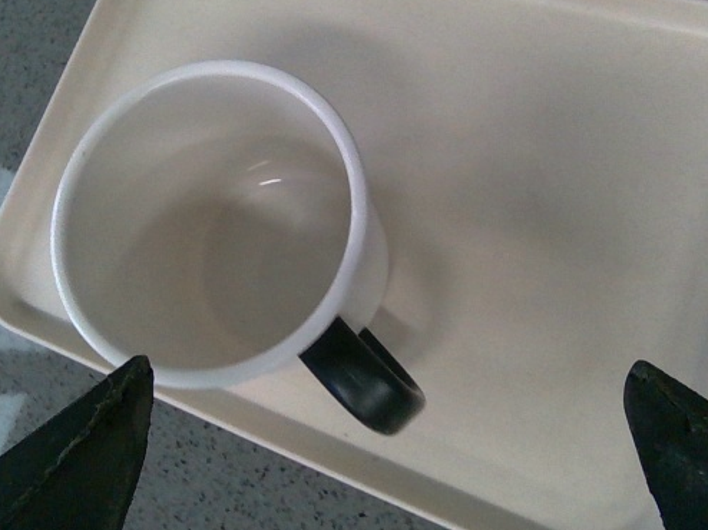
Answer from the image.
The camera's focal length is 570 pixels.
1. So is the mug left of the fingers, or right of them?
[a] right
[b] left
b
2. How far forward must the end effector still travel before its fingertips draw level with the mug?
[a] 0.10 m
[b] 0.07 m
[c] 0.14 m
c
